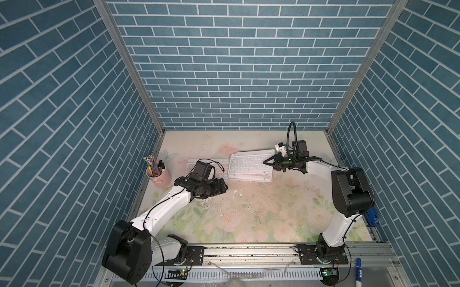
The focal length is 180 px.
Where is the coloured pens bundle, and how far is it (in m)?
(156, 169), 0.889 m
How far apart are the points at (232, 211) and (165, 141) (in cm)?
65.1
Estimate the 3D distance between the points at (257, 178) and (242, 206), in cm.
17.6
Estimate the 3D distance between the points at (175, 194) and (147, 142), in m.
0.697
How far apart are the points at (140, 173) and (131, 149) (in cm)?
16.9
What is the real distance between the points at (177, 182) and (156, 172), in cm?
36.2
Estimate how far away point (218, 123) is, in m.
1.228
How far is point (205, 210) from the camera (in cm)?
88.2
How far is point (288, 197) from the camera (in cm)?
93.1
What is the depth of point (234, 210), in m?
0.884
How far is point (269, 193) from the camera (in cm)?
94.3
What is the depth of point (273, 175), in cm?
100.9
